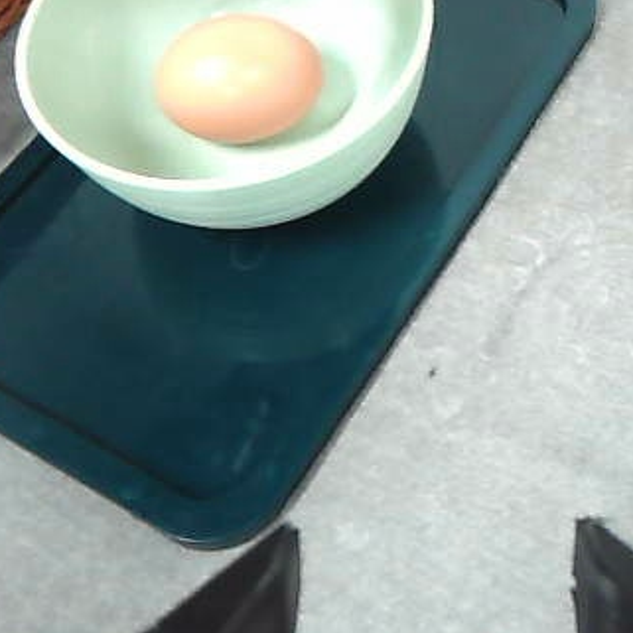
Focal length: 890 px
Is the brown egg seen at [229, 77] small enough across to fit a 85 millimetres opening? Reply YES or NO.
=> YES
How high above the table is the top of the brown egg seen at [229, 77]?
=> ~48 millimetres
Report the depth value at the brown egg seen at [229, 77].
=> ~301 millimetres
